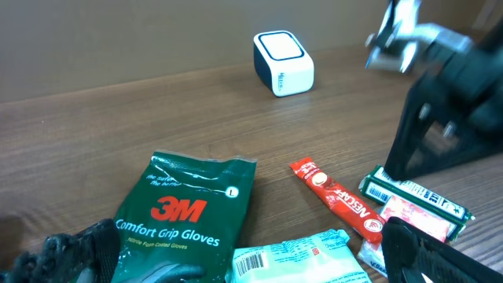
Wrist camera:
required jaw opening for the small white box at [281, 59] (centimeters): 11.2
